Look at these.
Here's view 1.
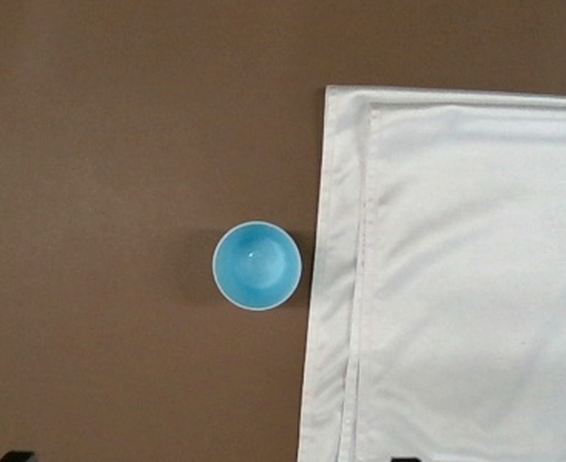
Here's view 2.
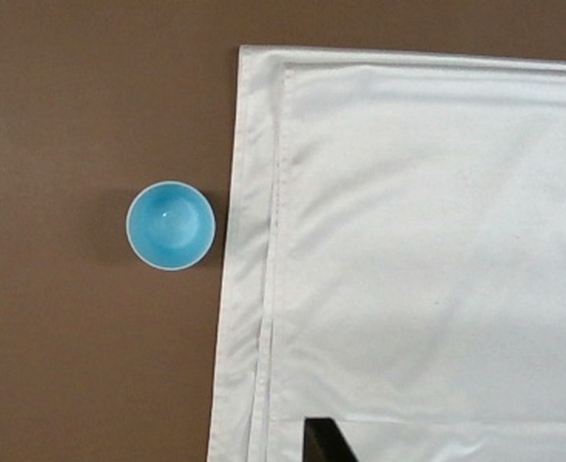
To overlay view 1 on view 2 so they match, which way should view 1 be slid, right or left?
left
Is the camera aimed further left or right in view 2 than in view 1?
right
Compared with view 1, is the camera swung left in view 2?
no
